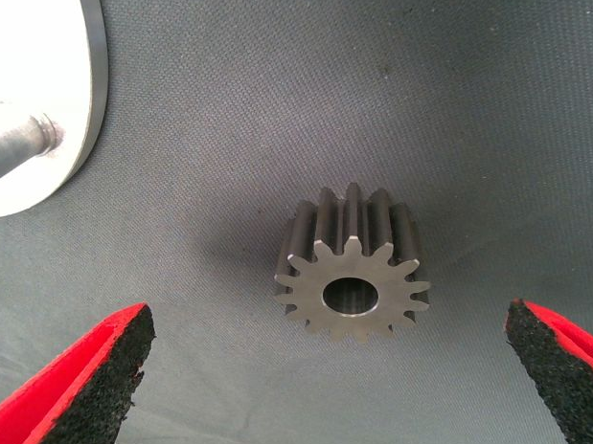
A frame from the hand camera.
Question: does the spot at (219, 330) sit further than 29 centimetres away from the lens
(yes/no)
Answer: No

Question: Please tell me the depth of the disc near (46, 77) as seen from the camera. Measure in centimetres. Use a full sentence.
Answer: The disc near (46, 77) has a depth from the camera of 9 centimetres.

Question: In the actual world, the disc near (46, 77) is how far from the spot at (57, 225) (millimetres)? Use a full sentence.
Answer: A straight line from the disc near (46, 77) to the spot at (57, 225) would be 57 millimetres long.

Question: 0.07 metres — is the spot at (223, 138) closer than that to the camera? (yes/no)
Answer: No

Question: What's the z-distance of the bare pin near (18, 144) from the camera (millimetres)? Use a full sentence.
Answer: From where the picture was taken, the bare pin near (18, 144) is about 94 millimetres away.

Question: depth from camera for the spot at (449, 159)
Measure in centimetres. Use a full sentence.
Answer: The camera is separated from the spot at (449, 159) by 10 centimetres.

